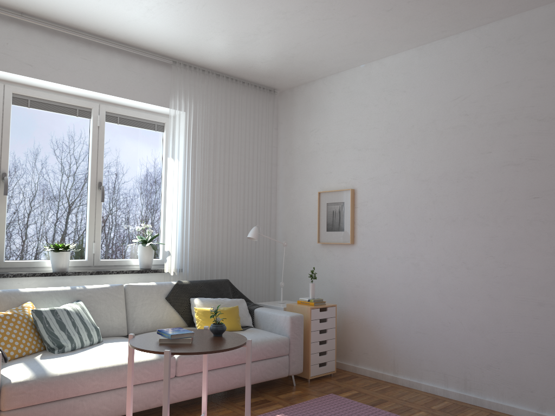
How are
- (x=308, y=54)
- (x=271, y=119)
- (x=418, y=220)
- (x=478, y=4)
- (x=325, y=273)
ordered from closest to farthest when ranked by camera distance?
(x=478, y=4), (x=418, y=220), (x=308, y=54), (x=325, y=273), (x=271, y=119)

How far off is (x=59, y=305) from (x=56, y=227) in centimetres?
88

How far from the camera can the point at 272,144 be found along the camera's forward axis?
17.3 ft

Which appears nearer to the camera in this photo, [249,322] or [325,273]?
[249,322]

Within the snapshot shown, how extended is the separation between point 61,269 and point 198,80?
2137mm

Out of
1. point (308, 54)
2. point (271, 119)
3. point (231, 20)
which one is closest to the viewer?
point (231, 20)

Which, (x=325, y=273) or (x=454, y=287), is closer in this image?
(x=454, y=287)

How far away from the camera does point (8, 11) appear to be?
3.62 meters

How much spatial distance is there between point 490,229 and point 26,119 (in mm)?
3781

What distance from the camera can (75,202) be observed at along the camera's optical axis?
4.18m

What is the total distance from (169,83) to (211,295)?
203 centimetres

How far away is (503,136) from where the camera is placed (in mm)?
3570

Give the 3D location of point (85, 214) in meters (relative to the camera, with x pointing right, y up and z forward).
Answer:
(-1.69, 0.01, 4.23)

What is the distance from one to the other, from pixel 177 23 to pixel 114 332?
246 centimetres

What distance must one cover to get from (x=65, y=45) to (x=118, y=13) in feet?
2.04

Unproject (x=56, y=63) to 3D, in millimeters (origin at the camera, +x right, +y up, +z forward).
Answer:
(-1778, 1227, 3859)

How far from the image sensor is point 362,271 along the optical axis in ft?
14.7

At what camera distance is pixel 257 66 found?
469 centimetres

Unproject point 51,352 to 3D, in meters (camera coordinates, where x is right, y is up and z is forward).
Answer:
(-1.45, -0.87, 3.09)

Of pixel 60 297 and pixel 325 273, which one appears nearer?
pixel 60 297

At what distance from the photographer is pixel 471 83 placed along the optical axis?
3.77 metres

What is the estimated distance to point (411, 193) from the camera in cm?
413

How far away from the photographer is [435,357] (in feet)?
12.8
